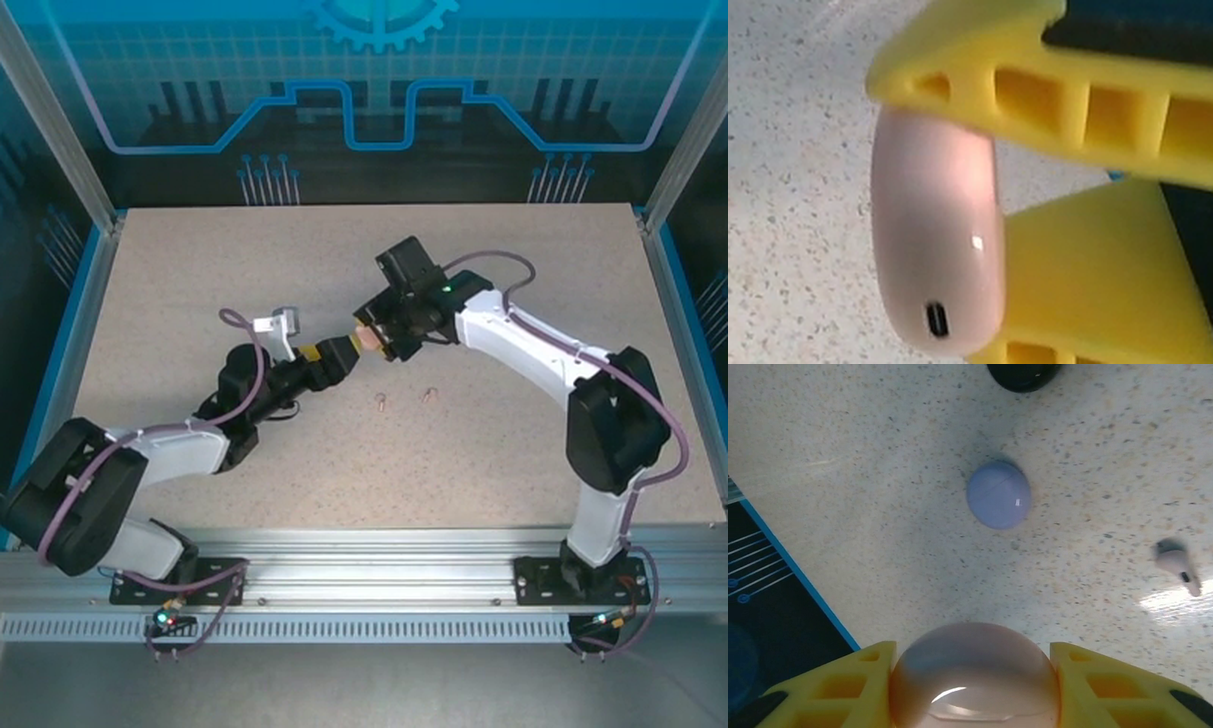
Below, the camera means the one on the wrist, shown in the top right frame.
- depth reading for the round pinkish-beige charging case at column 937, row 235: 5 inches.
